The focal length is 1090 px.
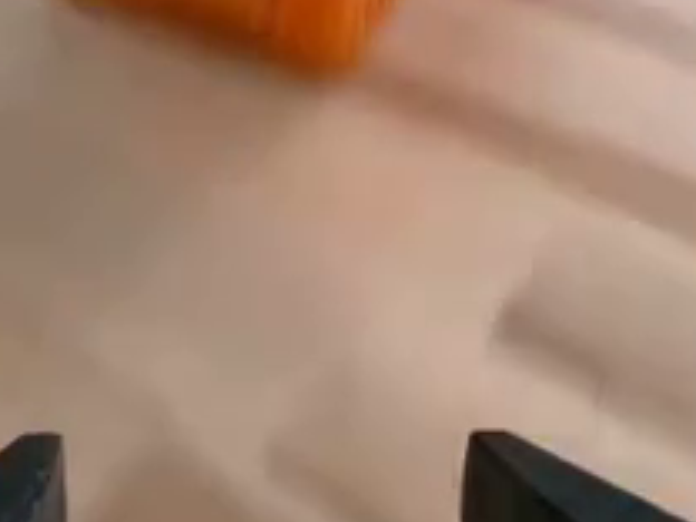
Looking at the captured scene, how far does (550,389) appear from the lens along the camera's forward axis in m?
0.224

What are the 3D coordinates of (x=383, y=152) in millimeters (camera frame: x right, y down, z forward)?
(7, -25, 258)

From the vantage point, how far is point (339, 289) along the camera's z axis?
0.784 feet

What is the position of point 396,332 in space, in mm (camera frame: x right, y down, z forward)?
(9, 15, 233)

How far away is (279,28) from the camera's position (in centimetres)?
25.5

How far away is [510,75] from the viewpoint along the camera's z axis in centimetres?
26.9

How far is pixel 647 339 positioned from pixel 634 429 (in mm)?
20

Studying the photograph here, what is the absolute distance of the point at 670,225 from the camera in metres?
0.244

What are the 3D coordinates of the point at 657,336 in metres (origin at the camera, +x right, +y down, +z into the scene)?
(0.061, 0.015, 0.230)

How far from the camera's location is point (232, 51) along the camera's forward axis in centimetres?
27.5

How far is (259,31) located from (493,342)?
93 mm

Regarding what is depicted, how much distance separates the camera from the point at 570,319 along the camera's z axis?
233 millimetres

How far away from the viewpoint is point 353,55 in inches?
10.55

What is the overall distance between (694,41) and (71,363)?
0.163 metres

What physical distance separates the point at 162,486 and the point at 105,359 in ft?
0.108

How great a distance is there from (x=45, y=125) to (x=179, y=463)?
10.1 cm

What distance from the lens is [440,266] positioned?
0.241 metres
